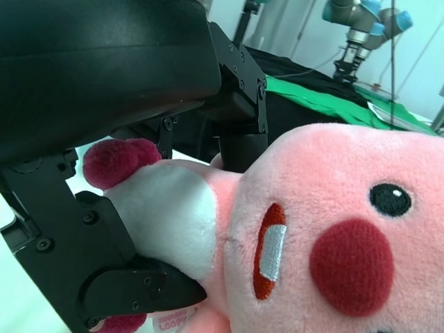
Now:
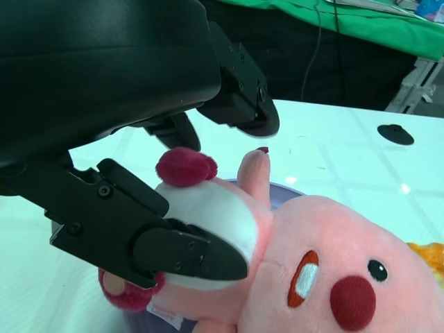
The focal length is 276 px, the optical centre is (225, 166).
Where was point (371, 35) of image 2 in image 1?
hidden
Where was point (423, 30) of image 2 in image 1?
out of view
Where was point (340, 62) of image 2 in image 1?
hidden
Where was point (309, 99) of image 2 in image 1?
hidden
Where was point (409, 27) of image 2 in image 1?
out of view
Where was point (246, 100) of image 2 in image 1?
on the gripper
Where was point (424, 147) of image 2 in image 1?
out of view
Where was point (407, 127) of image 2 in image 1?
out of view
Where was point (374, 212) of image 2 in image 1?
out of view
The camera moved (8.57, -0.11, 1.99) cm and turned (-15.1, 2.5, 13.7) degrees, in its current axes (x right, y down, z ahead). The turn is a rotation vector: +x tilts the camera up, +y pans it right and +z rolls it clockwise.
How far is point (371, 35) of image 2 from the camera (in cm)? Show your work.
Same point in image 1: hidden, so can't triangulate
Depth by eye: about 67.4 cm
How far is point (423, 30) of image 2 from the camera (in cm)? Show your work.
Same point in image 1: out of view, so can't triangulate
Depth by eye: about 67.8 cm
